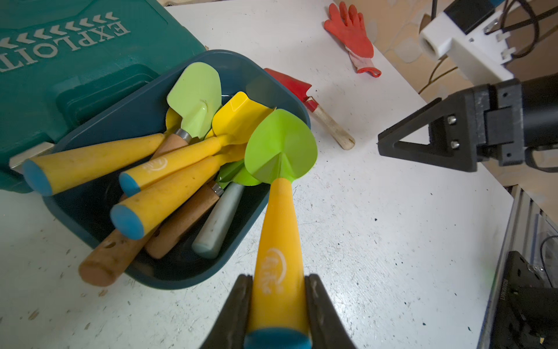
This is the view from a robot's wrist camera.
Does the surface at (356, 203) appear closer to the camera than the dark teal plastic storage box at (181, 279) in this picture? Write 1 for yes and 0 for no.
0
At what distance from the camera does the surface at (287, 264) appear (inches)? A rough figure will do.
It's about 3 in away.
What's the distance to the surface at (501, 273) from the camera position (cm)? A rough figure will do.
The camera is 35 cm from the surface at (501, 273).
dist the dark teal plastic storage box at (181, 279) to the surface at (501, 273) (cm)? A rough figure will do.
I get 53 cm.
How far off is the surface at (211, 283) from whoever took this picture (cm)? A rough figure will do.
Estimated at 21 cm.
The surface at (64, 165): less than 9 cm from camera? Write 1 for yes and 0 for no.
0
